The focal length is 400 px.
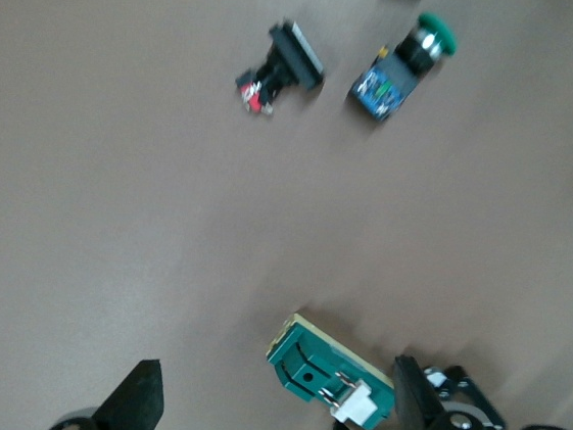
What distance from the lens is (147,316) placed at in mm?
362

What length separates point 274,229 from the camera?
343 mm

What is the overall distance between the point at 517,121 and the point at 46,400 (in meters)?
0.497

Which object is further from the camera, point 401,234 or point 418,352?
point 418,352

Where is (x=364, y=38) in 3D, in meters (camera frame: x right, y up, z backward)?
(0.061, 0.138, -0.307)

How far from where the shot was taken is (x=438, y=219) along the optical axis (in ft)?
1.112

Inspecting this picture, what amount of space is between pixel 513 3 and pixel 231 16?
219 millimetres

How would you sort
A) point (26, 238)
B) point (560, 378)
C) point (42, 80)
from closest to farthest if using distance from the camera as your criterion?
point (42, 80) → point (26, 238) → point (560, 378)

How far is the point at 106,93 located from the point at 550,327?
445mm

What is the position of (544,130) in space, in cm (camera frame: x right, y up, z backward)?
(21.7, 7.1, -32.0)

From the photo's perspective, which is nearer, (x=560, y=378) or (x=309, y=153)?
(x=309, y=153)

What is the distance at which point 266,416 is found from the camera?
38.4 cm

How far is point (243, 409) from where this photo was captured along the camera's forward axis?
1.254 feet

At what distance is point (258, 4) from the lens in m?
0.303

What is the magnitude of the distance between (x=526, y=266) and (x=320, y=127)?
0.226 metres

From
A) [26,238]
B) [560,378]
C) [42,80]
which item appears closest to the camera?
[42,80]

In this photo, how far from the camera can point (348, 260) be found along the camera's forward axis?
348 mm

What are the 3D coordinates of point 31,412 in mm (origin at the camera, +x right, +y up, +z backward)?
(-245, -190, -385)

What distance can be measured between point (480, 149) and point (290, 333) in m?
0.224

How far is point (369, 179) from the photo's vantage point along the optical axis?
1.088 ft

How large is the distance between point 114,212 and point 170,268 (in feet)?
0.216

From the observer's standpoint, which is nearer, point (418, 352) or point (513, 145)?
point (513, 145)

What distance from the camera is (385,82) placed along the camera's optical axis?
286 mm
